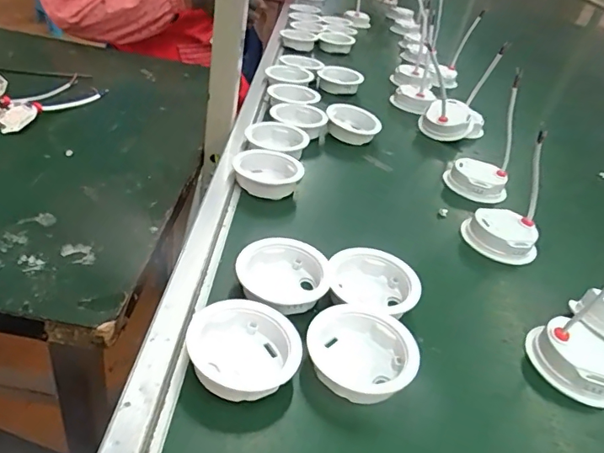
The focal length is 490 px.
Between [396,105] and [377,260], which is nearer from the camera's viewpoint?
[377,260]

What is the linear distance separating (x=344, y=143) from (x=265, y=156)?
0.143 meters

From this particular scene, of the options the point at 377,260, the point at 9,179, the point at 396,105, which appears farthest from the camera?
the point at 396,105

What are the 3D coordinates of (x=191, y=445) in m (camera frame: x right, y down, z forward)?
(-0.233, 0.463, 1.011)

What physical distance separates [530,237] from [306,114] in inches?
12.24

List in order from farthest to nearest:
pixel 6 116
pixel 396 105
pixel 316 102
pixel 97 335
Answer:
pixel 396 105, pixel 316 102, pixel 6 116, pixel 97 335

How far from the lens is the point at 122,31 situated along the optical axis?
2.894 ft

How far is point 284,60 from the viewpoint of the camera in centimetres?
78.7

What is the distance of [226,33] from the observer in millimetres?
512

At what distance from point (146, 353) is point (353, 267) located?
0.183 m

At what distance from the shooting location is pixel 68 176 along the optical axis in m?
0.500

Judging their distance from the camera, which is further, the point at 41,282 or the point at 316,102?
the point at 316,102

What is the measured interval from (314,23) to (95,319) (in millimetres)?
846

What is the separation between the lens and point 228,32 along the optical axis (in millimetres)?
511

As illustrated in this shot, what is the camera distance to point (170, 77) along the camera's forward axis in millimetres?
783

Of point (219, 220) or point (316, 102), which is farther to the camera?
point (316, 102)

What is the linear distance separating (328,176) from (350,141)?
53 millimetres

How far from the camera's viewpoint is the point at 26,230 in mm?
419

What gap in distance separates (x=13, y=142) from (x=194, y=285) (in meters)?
0.337

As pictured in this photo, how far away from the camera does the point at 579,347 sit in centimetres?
36.9

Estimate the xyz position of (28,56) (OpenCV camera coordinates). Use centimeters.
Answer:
(-43.8, -27.2, 75.1)

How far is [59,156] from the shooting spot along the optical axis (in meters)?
0.528

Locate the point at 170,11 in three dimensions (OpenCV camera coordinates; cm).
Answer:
(-24.7, -40.5, 90.0)
